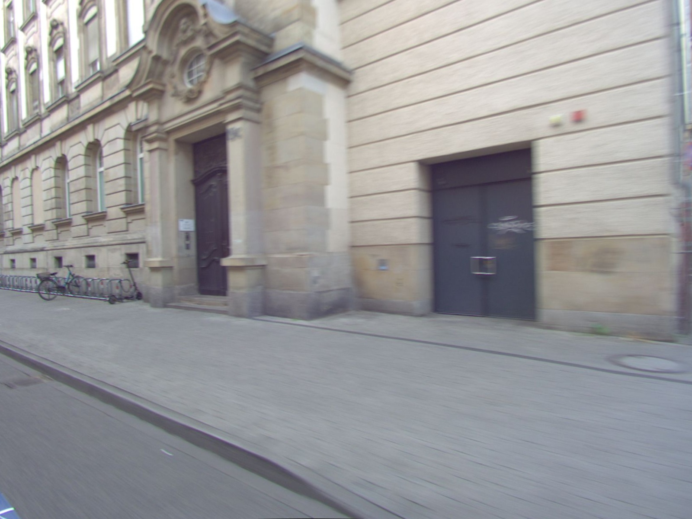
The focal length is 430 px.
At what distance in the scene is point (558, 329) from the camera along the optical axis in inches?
285

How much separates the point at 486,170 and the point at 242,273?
5254mm

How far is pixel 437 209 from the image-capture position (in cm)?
916

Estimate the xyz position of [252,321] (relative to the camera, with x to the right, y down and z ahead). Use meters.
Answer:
(-1.90, 1.22, 8.63)

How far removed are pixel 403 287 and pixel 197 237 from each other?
590cm

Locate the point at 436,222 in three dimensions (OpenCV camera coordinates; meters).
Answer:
(1.85, -0.74, 9.09)

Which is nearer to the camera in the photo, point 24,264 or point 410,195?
point 410,195

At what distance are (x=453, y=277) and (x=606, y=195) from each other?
3071 millimetres

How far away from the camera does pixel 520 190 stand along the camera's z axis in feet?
26.8

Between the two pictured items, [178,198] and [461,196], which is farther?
[178,198]

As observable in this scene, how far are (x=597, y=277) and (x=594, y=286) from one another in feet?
0.51

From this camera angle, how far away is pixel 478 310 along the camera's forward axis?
868 centimetres

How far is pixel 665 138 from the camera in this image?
6.39 meters

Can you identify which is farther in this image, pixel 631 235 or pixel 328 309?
pixel 328 309

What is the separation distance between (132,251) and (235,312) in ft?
22.0

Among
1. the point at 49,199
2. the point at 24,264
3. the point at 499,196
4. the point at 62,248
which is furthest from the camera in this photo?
the point at 24,264

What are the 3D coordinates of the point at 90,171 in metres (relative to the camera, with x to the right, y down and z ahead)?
(-10.28, -3.46, 16.60)

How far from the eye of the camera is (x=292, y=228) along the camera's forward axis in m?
8.78

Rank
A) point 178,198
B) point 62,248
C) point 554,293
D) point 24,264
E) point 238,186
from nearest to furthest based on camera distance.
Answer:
point 554,293 → point 238,186 → point 178,198 → point 62,248 → point 24,264

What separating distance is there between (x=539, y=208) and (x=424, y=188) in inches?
92.5

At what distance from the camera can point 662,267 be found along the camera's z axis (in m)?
6.47

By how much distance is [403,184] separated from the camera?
8859mm

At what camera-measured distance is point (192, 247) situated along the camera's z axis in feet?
37.3
